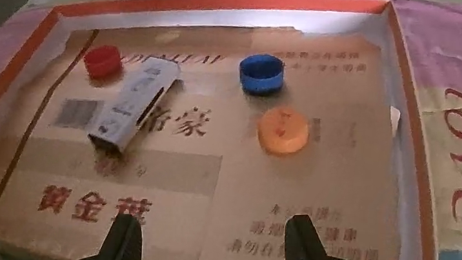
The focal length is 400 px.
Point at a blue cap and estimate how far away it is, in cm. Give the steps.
Location: (261, 73)
Edge pixels: (239, 75), (284, 75)
Size in the image = 284 - 239 = 45 px
True size: about 3.0 cm
Depth = focal length * true size / size in the image = 400 * 3.0 / 45 = 26.7 cm
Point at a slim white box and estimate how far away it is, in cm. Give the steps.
Location: (132, 113)
Edge pixels: (118, 91), (150, 115)
Size in the image = sqrt((150 - 118)^2 + (115 - 91)^2) = 40 px
True size: about 2.7 cm
Depth = focal length * true size / size in the image = 400 * 2.7 / 40 = 27.0 cm
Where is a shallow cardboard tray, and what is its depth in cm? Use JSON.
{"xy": [406, 92], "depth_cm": 22.3}
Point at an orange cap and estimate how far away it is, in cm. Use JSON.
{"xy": [284, 132], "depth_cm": 22.5}
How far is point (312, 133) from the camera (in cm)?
23.7
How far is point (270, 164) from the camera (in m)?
0.226
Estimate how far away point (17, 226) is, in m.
0.222
